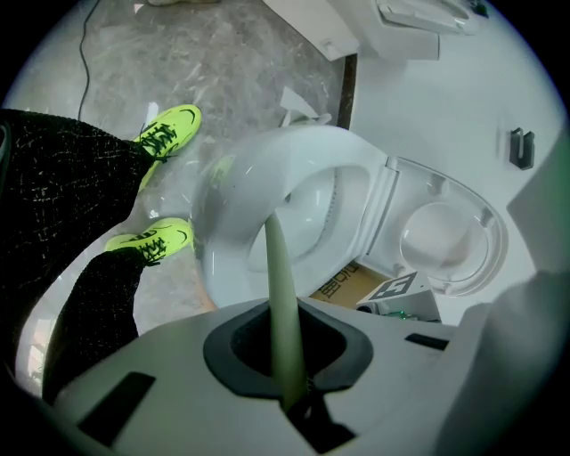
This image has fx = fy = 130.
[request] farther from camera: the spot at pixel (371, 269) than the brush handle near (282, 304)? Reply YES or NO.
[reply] YES
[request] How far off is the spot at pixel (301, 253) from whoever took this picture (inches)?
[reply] The camera sees the spot at pixel (301, 253) at a depth of 17.6 inches.
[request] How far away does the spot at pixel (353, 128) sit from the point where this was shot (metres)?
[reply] The camera is separated from the spot at pixel (353, 128) by 0.696 metres.
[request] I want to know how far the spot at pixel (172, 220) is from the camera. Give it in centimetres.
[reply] Relative to the camera, the spot at pixel (172, 220) sits at a depth of 38.8 centimetres.
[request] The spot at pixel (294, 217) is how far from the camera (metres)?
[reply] Looking through the camera, the spot at pixel (294, 217) is about 0.503 metres away.
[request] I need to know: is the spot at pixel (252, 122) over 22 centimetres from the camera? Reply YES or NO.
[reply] YES
